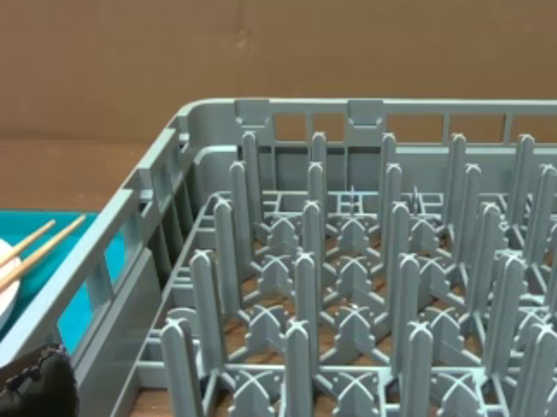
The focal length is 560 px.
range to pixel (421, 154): 0.460 meters
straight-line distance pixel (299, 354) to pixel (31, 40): 0.531 meters
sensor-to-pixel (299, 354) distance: 0.243 meters
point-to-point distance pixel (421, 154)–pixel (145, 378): 0.272 meters
